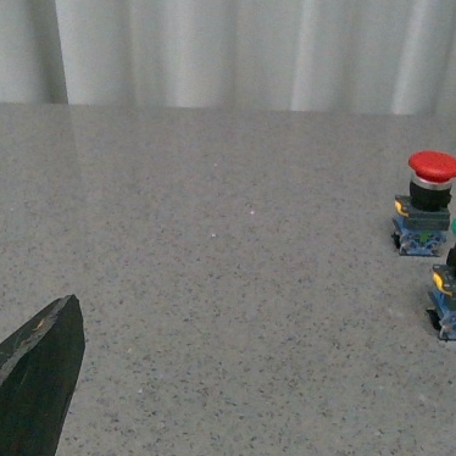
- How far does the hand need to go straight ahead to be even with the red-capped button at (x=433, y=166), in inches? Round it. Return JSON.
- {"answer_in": 9}
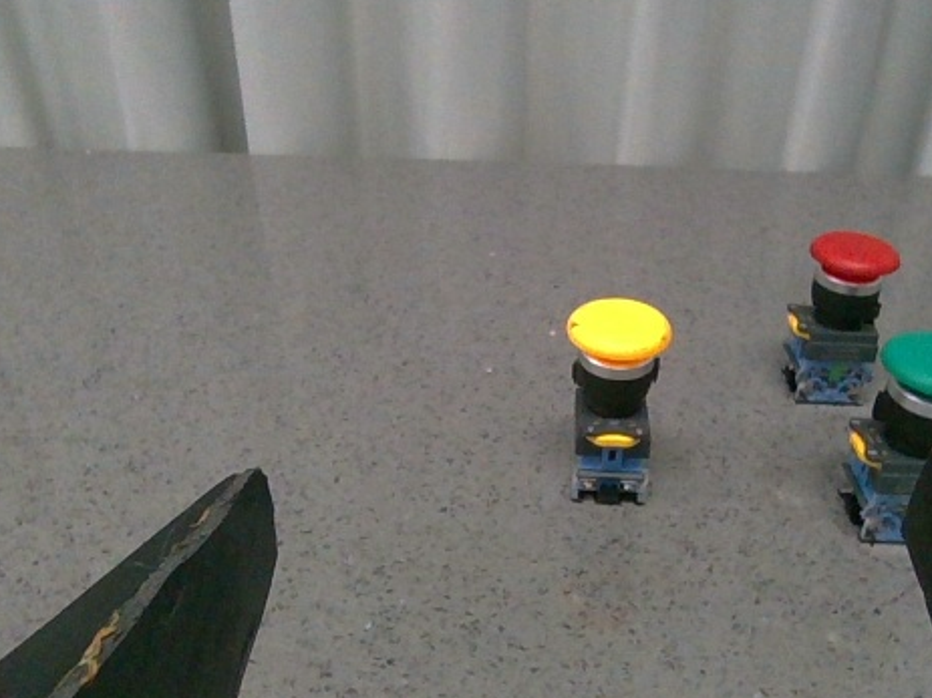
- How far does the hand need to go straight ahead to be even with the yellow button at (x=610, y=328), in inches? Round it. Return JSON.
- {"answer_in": 7}
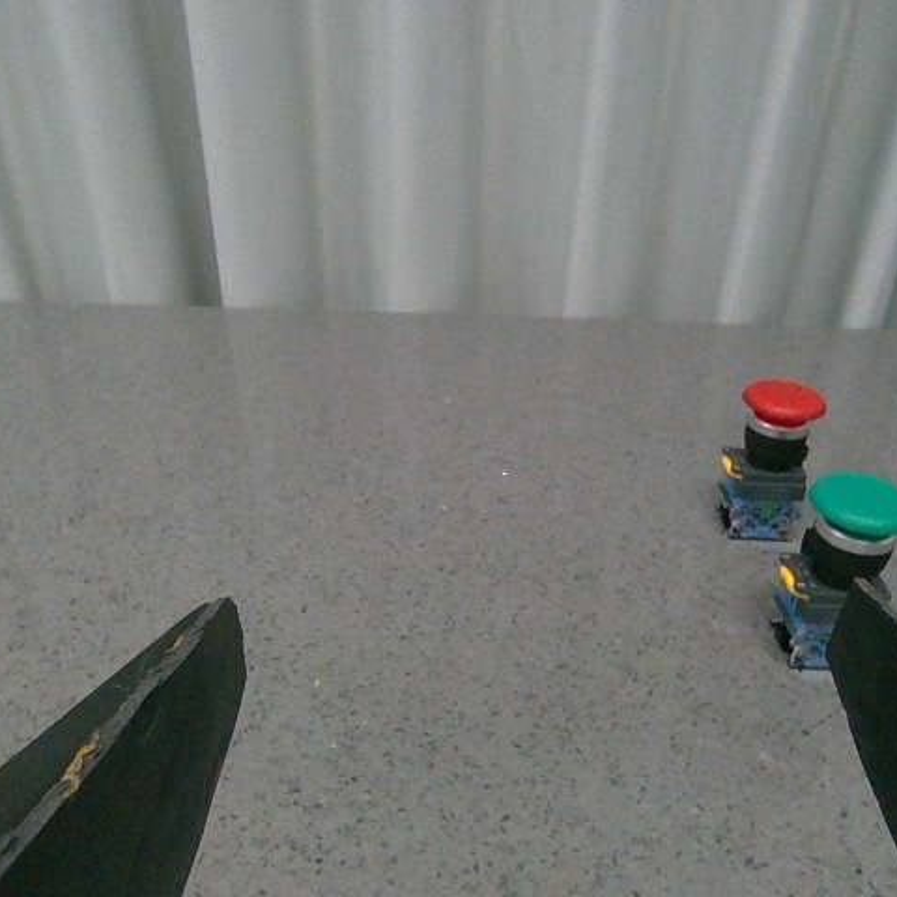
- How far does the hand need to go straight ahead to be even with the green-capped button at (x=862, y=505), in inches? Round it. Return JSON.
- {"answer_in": 6}
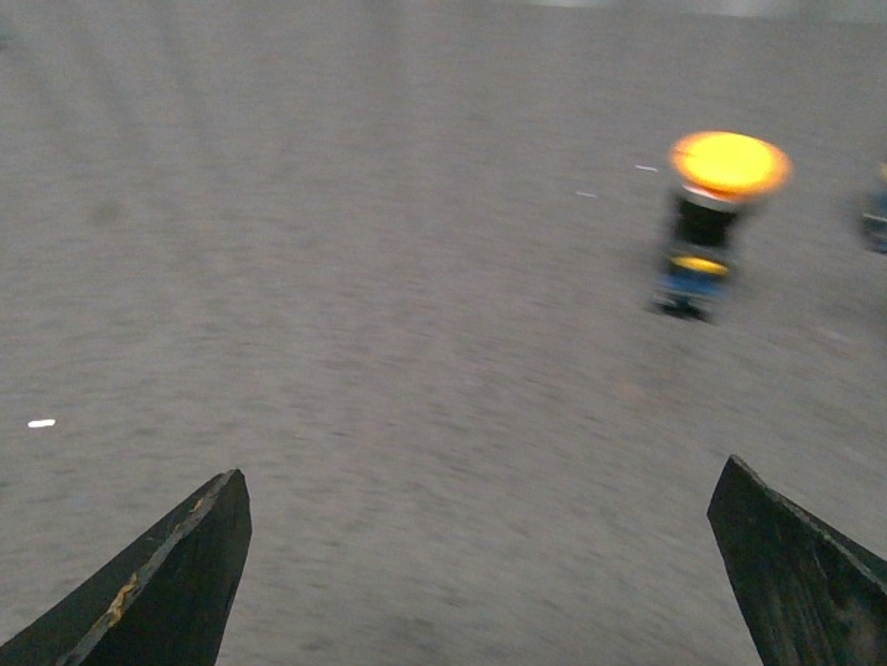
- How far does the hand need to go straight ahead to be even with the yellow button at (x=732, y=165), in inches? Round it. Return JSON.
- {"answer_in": 7}
